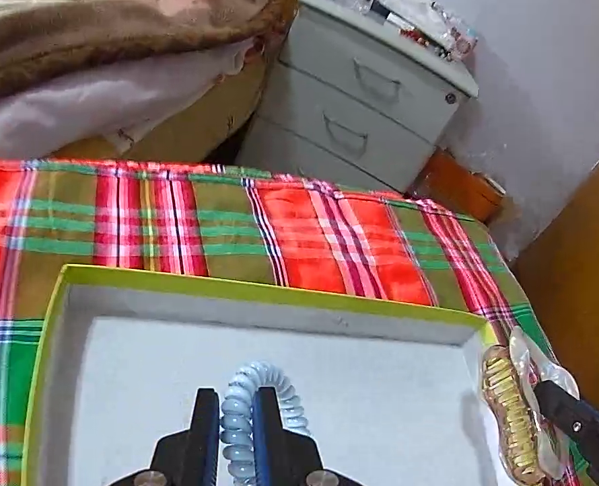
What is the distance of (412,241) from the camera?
358mm

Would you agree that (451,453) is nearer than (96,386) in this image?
No

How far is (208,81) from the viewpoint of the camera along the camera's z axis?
626mm

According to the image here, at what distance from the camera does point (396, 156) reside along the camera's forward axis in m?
0.88

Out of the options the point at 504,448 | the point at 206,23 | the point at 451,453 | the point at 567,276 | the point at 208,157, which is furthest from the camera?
the point at 567,276

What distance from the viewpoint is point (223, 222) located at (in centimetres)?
26.9

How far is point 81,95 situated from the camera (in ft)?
1.25

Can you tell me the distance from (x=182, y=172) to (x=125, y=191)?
0.158 feet

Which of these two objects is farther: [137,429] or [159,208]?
[159,208]

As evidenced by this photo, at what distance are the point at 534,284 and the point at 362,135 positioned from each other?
2.702 ft

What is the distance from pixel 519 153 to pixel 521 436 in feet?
4.16

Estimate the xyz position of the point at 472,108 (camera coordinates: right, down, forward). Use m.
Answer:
(0.555, -0.431, 1.184)

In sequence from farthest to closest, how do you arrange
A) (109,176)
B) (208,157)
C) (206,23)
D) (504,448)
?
(208,157)
(206,23)
(109,176)
(504,448)

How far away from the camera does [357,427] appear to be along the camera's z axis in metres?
0.21

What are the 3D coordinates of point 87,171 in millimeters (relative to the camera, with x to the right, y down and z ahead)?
(-141, -52, 251)

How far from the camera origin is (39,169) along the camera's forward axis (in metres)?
0.23

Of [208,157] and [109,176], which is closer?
[109,176]

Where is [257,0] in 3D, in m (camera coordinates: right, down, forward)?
(-0.063, -0.479, 0.710)

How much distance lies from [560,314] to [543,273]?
0.715 ft

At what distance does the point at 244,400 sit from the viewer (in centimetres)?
12.1

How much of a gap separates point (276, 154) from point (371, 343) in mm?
741

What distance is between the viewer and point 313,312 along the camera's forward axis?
0.753 ft

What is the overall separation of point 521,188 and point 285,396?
4.609ft
